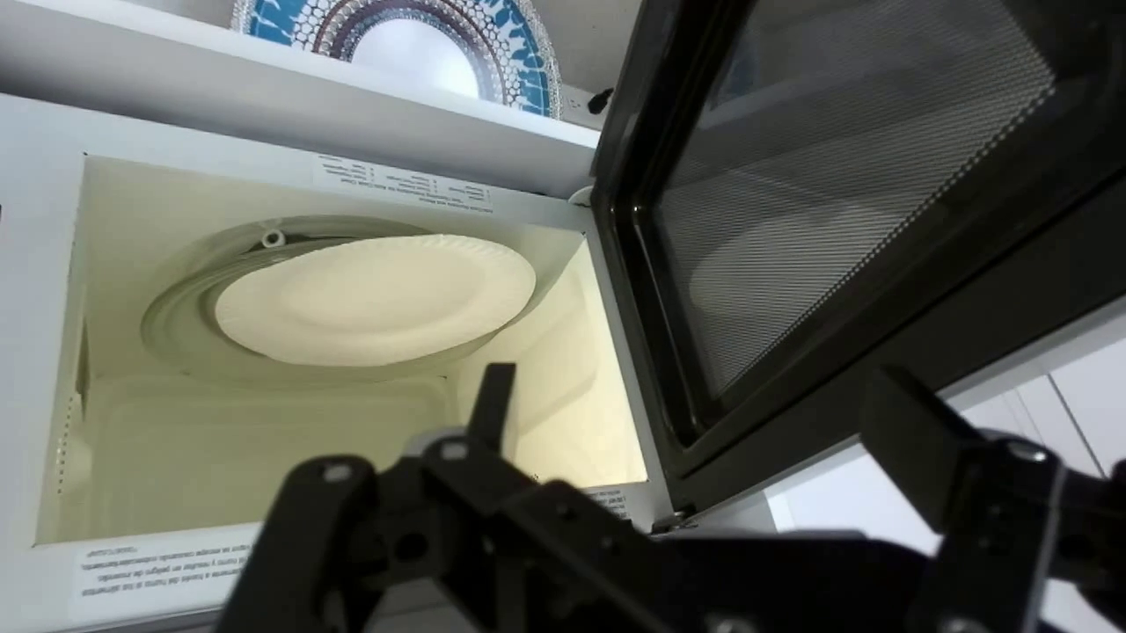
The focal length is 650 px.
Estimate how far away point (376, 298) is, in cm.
49.1
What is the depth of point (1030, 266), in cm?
18.7
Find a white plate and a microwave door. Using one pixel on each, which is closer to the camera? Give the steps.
White plate: at (379, 300), depth ≈ 49.4 cm
Microwave door: at (844, 177), depth ≈ 27.3 cm
Depths: 27.3 < 49.4
Closer to the camera: microwave door
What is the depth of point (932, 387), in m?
0.219
